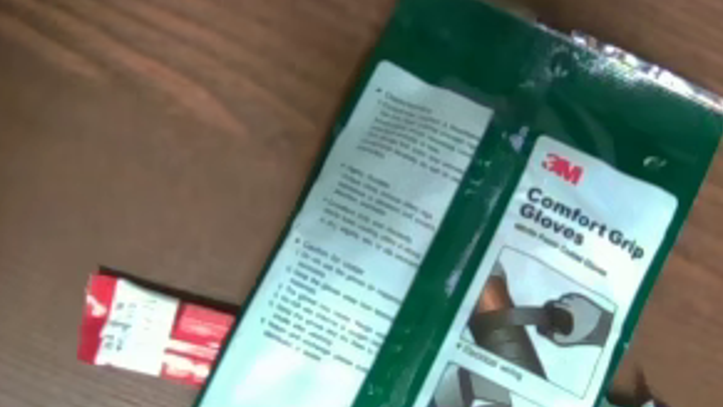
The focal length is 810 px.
Is the width of the small red packet near (x=157, y=328) larger than 73 mm?
[a] Yes [b] No
b
Holding the camera still, in which sideways direction must the small red packet near (x=157, y=328) be moved to be centred in the image?
[a] right [b] left
a
